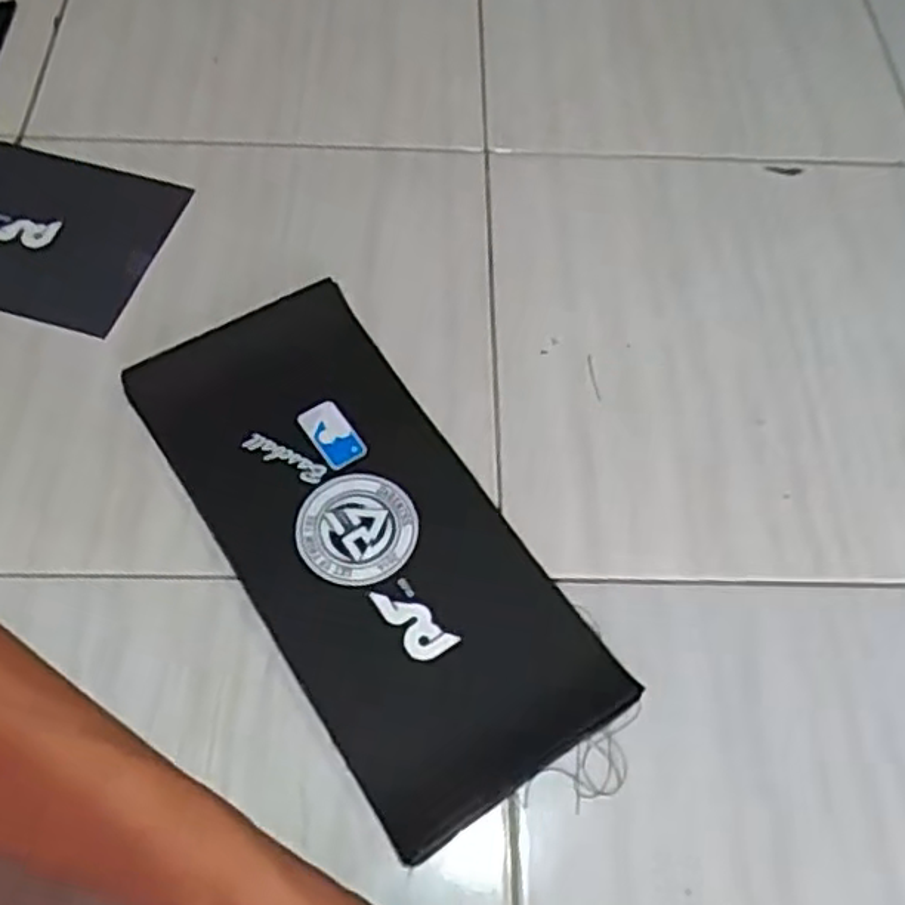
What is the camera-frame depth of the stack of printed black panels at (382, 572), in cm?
57.6
